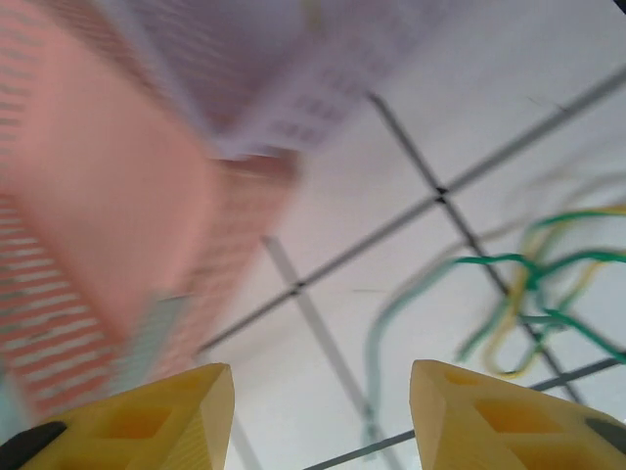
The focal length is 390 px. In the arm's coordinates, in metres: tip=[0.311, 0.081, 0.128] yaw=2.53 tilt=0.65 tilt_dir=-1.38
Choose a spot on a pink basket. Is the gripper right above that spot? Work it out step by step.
Pink basket: at (98, 245)
Spot straight below the gripper: (431, 297)
Offset right in the image ≈ -0.266 m
Offset up in the image ≈ 0.027 m
Image right, in the arm's axes = (cos(yaw), sin(yaw)) = (cos(2.53), sin(2.53)) = (-0.819, 0.574)
Image up, in the arm's axes = (-sin(yaw), cos(yaw)) = (-0.574, -0.819)
Move = offset right * image right + offset up * image up = -0.266 * (-0.819, 0.574) + 0.027 * (-0.574, -0.819) = (0.202, -0.175) m
Goal = tip + move = (0.311, 0.081) + (0.202, -0.175) = (0.513, -0.094) m
Length of the move = sqrt(0.202^2 + (-0.175)^2) = 0.267 m
Lined up (within 0.02 m)? 0.267 >= 0.02, so no
